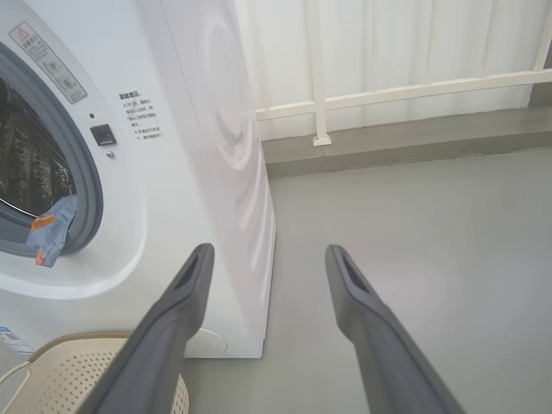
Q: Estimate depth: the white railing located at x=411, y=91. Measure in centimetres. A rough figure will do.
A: 117 cm
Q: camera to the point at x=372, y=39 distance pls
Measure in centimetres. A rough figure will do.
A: 110 cm
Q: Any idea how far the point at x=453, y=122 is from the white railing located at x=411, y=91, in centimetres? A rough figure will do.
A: 24 cm
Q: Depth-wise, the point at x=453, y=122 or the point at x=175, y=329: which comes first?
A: the point at x=175, y=329
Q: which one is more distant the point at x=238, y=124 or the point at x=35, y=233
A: the point at x=238, y=124
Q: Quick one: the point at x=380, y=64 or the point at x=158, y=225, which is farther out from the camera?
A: the point at x=380, y=64
